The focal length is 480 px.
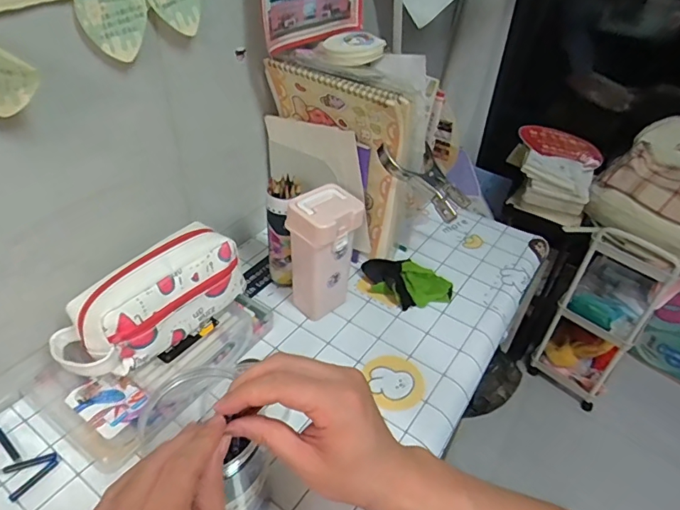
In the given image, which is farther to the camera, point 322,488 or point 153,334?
point 153,334

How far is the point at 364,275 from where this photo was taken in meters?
0.738

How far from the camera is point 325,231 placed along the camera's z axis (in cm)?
55.1

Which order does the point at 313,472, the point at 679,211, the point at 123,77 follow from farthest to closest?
the point at 679,211, the point at 123,77, the point at 313,472

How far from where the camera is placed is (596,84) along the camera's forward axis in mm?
1763

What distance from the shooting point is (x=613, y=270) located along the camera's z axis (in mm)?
1554

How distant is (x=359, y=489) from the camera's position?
32.9 centimetres

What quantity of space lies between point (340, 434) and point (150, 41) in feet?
1.431

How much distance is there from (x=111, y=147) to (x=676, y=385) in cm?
182.3

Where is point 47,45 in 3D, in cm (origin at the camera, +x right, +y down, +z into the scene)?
(-25.7, -18.4, 42.0)

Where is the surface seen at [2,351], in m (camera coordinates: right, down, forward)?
(-0.379, 0.108, 0.539)

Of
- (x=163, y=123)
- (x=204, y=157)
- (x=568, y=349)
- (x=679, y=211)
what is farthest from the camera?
(x=568, y=349)

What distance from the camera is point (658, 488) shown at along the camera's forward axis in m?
1.455

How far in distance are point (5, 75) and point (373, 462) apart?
41.0cm

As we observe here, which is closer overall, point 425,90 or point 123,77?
point 123,77

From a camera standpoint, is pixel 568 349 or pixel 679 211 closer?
pixel 679 211

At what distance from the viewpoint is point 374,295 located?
71.2cm

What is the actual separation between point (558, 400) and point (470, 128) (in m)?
0.921

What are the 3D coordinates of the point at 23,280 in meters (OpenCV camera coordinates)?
(-0.336, 0.027, 0.508)

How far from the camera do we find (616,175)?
1190mm

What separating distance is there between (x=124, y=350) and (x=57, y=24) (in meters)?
0.311

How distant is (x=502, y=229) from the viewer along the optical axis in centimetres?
87.0

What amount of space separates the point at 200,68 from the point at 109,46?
0.127 meters
